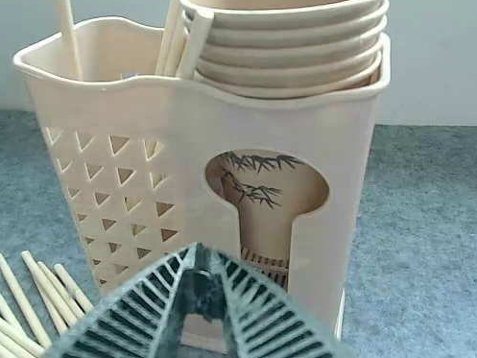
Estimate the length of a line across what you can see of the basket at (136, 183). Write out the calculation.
True span: about 13.5 cm
Opposite edges: (51, 159), (361, 183)
Span in pixels = sqrt((361 - 51)^2 + (183 - 159)^2) = 311 px
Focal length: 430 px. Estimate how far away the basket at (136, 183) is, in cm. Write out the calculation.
Distance from the camera = focal length * true span / span in pixels = 430 * 13.5 / 311 = 18.7 cm
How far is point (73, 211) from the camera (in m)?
0.213
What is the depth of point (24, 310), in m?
0.264
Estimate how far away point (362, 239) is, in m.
0.311
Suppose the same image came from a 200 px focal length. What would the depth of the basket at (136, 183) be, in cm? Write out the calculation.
Distance from the camera = focal length * true span / span in pixels = 200 * 13.5 / 311 = 8.7 cm
